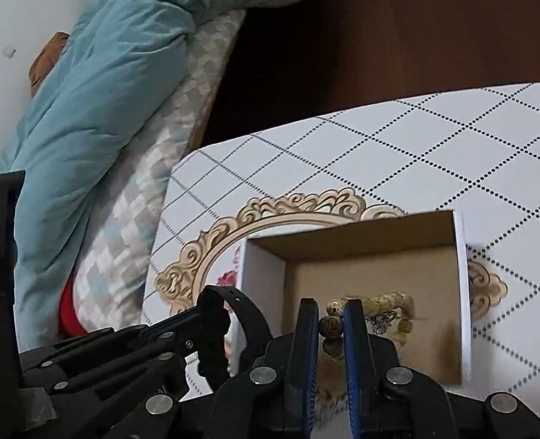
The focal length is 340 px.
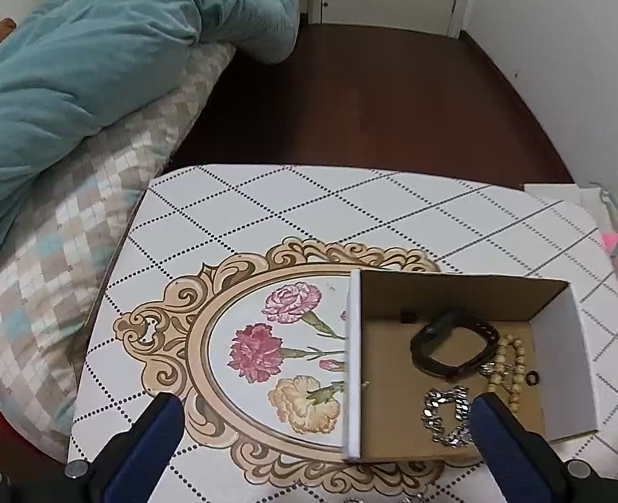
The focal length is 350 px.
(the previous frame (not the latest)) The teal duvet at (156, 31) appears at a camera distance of 20.9 in.
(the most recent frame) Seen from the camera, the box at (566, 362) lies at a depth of 8.1 in.
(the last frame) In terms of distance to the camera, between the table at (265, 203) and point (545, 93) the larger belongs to point (545, 93).
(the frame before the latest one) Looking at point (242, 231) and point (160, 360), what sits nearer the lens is point (160, 360).
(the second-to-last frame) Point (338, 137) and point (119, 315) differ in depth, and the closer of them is point (338, 137).
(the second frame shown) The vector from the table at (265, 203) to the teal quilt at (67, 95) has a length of 10.7 in.
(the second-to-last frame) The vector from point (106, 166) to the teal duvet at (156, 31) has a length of 10.2 in.
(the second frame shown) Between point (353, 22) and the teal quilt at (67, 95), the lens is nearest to the teal quilt at (67, 95).
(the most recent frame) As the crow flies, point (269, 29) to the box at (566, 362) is 34.6 in.
